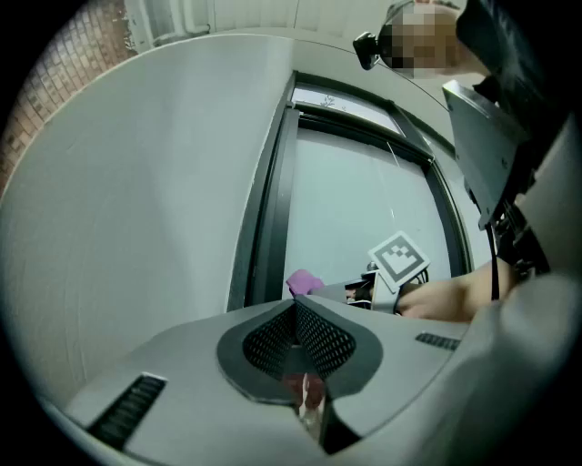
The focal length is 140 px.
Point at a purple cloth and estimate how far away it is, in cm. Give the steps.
Location: (303, 282)
Opposite edges: (289, 291), (314, 275)
Size in pixels = sqrt((314 - 289)^2 + (291 - 275)^2) = 30 px
Physical size: about 5.6 cm
Distance = focal length * physical size / size in pixels = 140 * 5.6 / 30 = 26.1 cm
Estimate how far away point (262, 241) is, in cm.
29.9
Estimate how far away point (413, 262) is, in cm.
14.3
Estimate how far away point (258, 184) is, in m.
0.320
